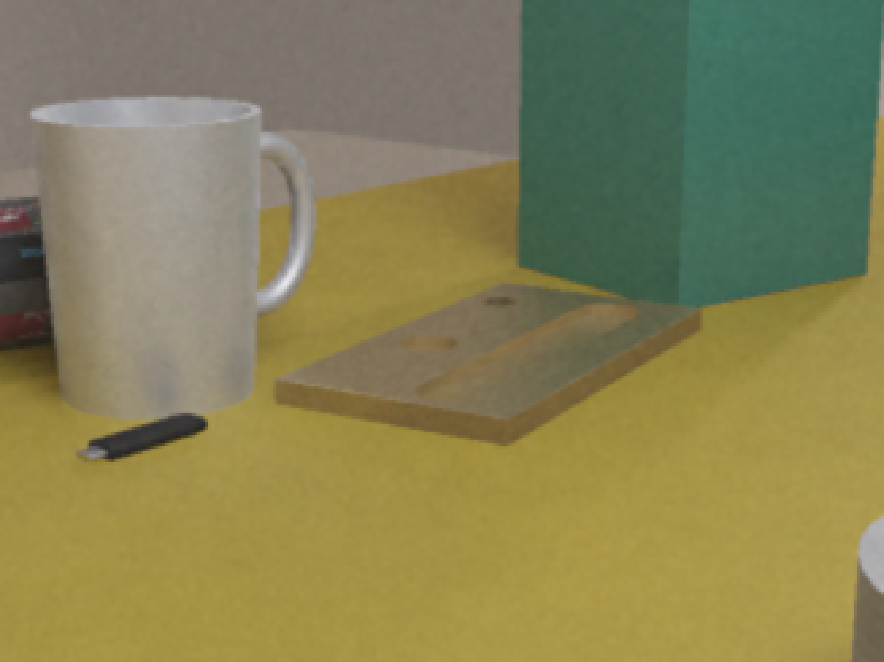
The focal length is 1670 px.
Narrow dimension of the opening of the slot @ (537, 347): 3 centimetres
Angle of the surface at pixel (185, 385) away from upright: 3°
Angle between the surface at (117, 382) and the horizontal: 87°
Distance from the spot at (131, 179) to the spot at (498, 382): 15 centimetres
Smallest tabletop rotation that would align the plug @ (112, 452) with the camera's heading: 40°
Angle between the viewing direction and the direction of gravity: 75°
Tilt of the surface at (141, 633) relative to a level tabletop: 0°
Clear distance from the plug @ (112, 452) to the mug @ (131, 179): 1 centimetre
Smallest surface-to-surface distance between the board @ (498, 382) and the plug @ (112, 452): 4 centimetres
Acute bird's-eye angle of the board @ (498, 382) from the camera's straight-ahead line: 30°
